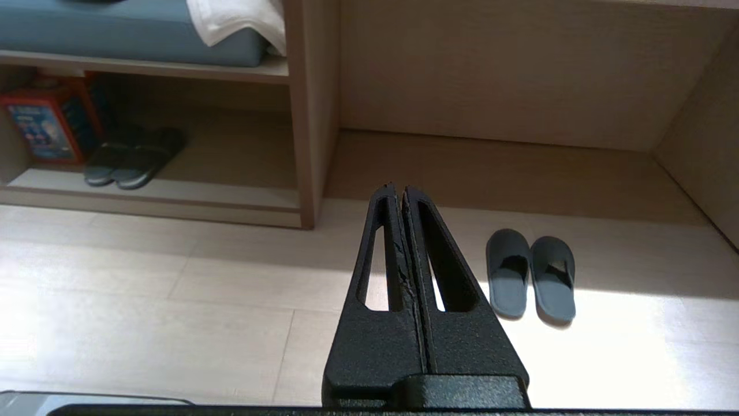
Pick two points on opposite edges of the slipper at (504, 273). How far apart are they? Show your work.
Actual span ~ 9.5 cm
Opposite edges: (488, 273), (527, 273)
Span in pixels = 527 - 488 = 39 px
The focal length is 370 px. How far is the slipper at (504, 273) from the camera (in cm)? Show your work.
Distance = focal length * actual span / span in pixels = 370 * 9.5 / 39 = 90.1 cm
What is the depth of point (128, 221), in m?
1.007
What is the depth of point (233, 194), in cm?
100.3
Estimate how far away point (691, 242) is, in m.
1.045
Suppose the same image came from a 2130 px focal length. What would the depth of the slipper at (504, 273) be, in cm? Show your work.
Distance = focal length * actual span / span in pixels = 2130 * 9.5 / 39 = 518.8 cm
